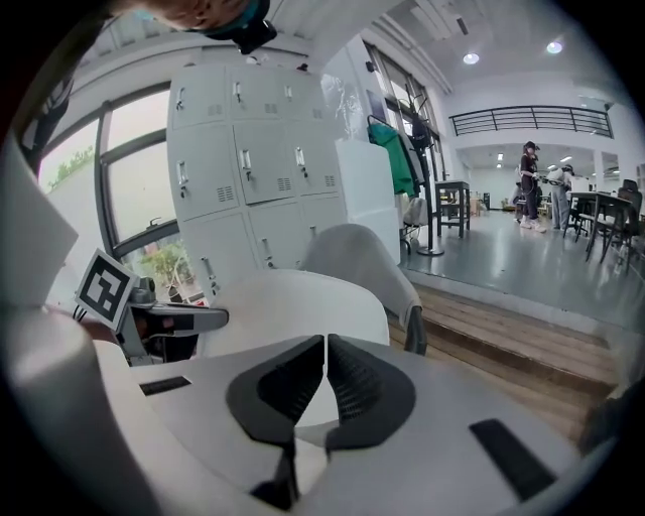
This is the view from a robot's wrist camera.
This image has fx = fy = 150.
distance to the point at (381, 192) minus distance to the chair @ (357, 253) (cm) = 55.5
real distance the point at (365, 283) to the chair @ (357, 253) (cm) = 11.0
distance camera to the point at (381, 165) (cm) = 103.7
